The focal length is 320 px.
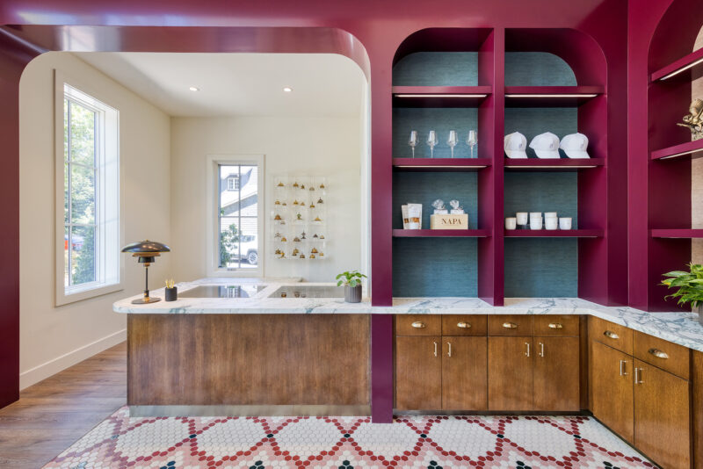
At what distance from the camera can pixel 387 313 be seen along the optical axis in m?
2.23

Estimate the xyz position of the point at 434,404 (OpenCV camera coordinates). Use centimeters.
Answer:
(59, 120, 227)

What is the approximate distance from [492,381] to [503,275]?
758mm

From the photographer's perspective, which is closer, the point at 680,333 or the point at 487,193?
the point at 680,333

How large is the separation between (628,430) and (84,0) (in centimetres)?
451

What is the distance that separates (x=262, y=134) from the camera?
507cm

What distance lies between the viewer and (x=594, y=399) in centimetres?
221

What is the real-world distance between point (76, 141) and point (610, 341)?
5233 millimetres

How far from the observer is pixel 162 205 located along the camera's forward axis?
15.9ft

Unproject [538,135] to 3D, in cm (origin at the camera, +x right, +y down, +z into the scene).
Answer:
(146, -77, 251)

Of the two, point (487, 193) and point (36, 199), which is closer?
point (487, 193)

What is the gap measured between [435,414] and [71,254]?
156 inches

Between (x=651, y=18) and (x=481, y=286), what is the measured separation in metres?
2.18

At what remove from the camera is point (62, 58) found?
10.4ft

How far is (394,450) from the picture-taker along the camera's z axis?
1977 millimetres

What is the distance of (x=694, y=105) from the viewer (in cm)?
203

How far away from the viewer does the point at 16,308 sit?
2.51 meters

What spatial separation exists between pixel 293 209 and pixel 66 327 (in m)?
2.96

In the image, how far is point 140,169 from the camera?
4.35 metres

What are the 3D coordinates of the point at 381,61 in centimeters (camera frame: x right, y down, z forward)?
(22, -124, 230)

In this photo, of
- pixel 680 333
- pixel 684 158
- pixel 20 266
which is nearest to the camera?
pixel 680 333

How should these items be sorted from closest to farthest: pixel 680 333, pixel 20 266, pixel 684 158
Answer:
pixel 680 333 < pixel 684 158 < pixel 20 266
